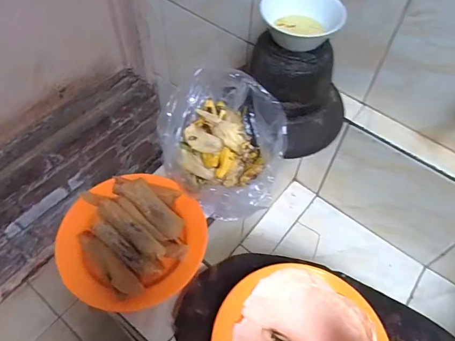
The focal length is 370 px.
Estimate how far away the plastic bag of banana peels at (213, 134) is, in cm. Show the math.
Endpoints: (223, 69), (223, 220)
Real size ≈ 24.5 cm
Size in the image = 220 − 69 = 151 px
Distance = focal length × real size ÷ size in the image = 370 × 24.5 ÷ 151 = 60.0 cm
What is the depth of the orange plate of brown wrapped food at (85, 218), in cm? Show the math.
Endpoints: (55, 242), (207, 242)
Real size ≈ 22.0 cm
Size in the image = 207 − 55 = 152 px
Distance = focal length × real size ÷ size in the image = 370 × 22.0 ÷ 152 = 53.6 cm
